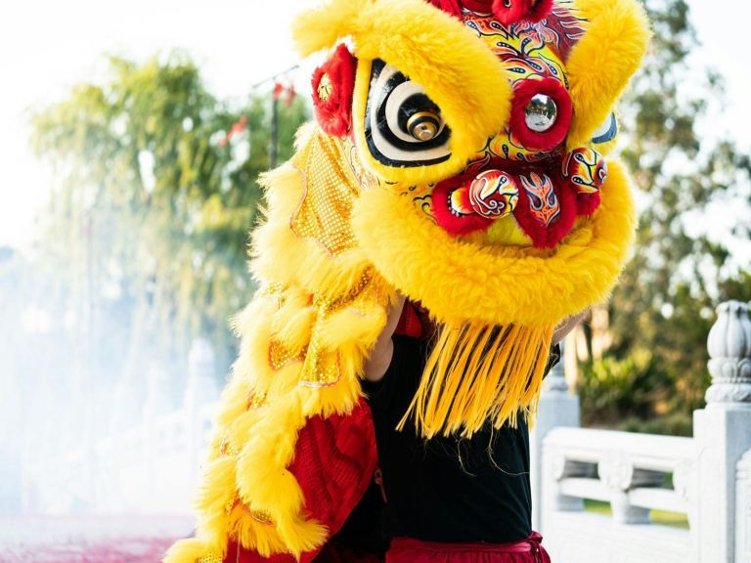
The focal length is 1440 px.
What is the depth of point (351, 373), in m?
2.995
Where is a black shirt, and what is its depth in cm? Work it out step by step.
Location: (447, 468)
Edges: (371, 382), (508, 541)
Size in the image = sqrt((508 - 371)**2 + (541 - 382)**2) = 210 px
Real size ~ 46.2 cm
Depth = focal length * real size / size in the image = 1440 * 46.2 / 210 = 316.8 cm
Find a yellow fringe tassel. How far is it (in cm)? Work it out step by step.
Location: (479, 377)
Edges: (399, 424), (552, 336)
Size in the image = sqrt((552 - 399)**2 + (424 - 336)**2) = 177 px
Real size ~ 37.3 cm
Depth = focal length * real size / size in the image = 1440 * 37.3 / 177 = 303.5 cm
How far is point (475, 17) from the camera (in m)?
2.979
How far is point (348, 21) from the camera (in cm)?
297.1
